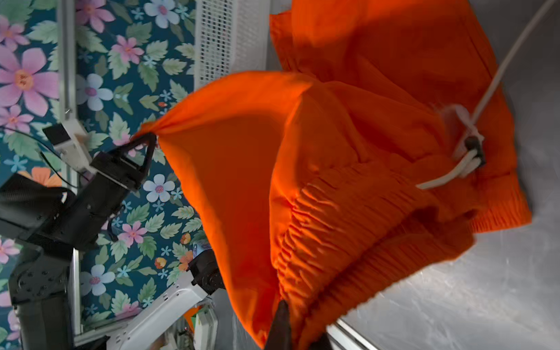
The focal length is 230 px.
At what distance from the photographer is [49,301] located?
1.188 feet

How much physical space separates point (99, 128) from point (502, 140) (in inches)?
33.84

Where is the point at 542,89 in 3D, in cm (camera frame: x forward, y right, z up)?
(19.5, 24.1, 7.3)

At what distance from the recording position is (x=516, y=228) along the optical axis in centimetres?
20.8

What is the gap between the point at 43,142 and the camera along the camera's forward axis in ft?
2.027

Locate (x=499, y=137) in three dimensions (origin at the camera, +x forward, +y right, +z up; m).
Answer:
(0.212, 0.217, 0.035)

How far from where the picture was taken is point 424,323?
0.906ft

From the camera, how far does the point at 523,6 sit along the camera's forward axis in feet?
0.676

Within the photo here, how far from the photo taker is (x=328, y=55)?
1.107ft

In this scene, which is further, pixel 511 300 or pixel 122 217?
pixel 122 217

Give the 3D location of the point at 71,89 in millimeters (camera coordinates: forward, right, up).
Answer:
(611, -514, 197)

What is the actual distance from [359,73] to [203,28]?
1.795 feet

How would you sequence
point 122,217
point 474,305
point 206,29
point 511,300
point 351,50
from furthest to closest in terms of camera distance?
1. point 122,217
2. point 206,29
3. point 351,50
4. point 474,305
5. point 511,300

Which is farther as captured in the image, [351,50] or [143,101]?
[143,101]

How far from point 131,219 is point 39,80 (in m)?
0.393

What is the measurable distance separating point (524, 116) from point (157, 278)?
0.975 m

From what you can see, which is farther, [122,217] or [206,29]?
[122,217]

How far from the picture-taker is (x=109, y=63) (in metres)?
0.669

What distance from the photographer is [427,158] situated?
0.223 metres

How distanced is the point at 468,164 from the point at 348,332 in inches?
12.13

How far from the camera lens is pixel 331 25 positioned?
330mm

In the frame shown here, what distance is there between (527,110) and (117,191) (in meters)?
0.540

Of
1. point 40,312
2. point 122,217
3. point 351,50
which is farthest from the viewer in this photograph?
point 122,217
